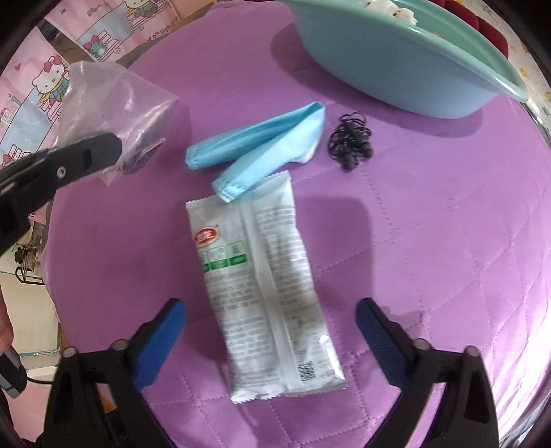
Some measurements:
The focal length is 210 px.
Q1. Looking from the bottom of the picture upward, is the white snack packet seen at column 259, row 282 seen earlier than the light blue face mask?
A1. yes

Q2. Moving sideways at a steady speed, the purple quilted cover seen at column 439, row 227 would exit the picture quickest by heading which way, left or right?
A2. right

Q3. If the photo were flipped upside down, which of the light blue face mask or the white snack packet seen at column 259, row 282 would end up nearer the top edge?
A3. the white snack packet

